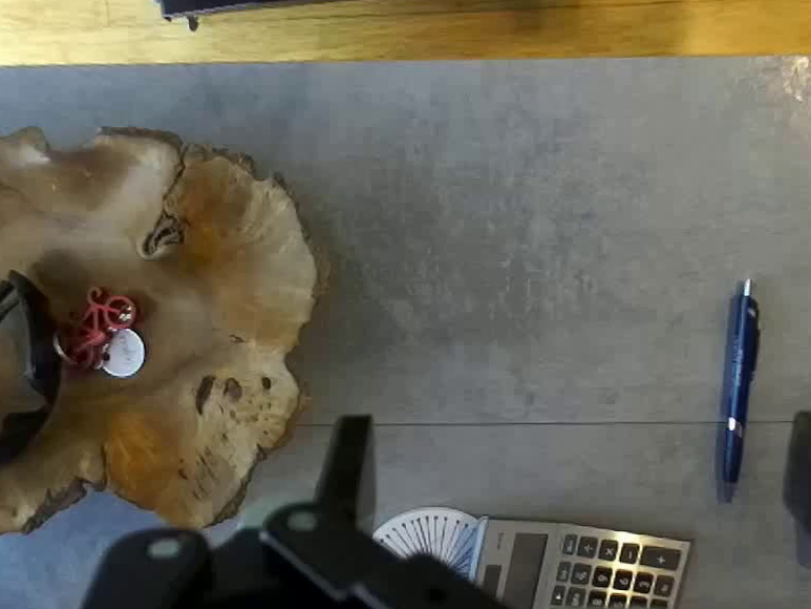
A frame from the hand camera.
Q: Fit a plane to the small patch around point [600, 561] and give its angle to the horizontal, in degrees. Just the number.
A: 4
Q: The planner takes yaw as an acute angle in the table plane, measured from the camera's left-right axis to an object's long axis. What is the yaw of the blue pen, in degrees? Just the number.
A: 88
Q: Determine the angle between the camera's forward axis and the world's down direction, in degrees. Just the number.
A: 8
